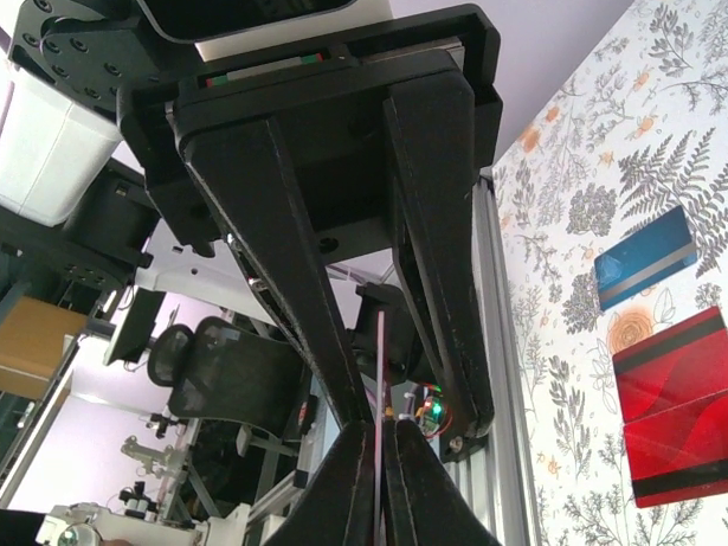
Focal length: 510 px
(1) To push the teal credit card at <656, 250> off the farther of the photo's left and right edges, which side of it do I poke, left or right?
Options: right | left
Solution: right
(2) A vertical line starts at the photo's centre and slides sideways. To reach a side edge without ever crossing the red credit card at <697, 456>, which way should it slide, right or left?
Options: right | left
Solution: left
